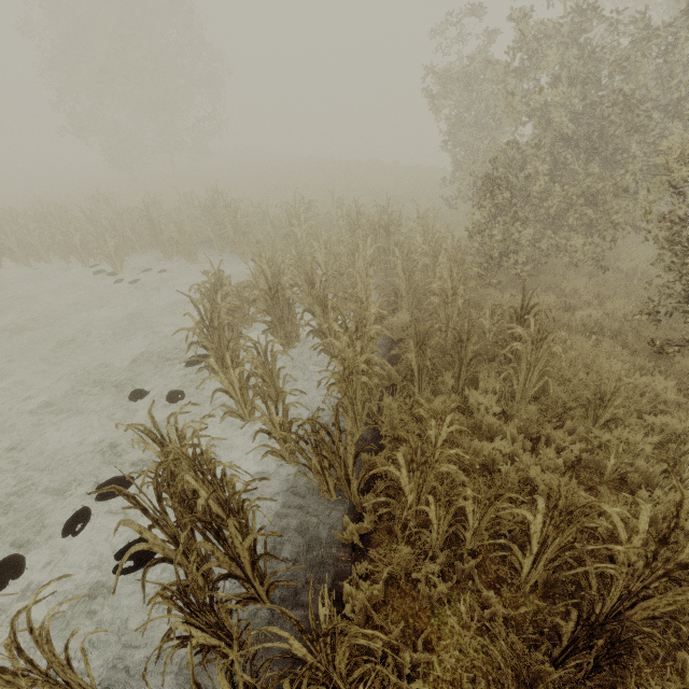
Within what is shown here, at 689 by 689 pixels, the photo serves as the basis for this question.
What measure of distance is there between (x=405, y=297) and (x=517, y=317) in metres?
2.51

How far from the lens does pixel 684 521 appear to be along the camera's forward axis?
358cm

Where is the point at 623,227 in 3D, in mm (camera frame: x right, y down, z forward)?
(5699, -2383, 7027)

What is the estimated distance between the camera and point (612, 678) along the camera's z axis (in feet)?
7.78

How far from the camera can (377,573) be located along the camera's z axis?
3676mm

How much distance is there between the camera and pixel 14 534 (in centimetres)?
475

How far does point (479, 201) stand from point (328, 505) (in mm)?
6340

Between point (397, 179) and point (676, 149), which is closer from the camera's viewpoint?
point (676, 149)

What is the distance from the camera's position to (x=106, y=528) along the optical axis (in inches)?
185

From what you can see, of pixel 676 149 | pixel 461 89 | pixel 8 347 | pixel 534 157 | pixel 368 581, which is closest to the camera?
pixel 368 581

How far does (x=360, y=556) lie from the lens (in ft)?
12.7

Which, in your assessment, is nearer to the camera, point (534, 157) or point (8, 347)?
point (534, 157)

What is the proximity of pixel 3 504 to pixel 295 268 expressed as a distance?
678 centimetres

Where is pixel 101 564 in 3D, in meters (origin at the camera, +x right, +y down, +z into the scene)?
(-3.02, 2.74, 4.29)

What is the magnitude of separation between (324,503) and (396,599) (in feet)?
3.89

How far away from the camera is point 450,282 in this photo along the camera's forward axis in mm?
6344

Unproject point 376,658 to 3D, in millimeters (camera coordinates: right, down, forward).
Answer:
(289, 2856, 3135)

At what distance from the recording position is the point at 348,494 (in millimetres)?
4352

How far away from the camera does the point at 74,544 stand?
14.9ft

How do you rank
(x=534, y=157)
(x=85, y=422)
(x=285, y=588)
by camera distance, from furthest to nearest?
(x=534, y=157) > (x=85, y=422) > (x=285, y=588)

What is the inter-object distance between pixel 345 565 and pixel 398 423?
1.91m

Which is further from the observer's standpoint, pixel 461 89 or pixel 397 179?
pixel 397 179
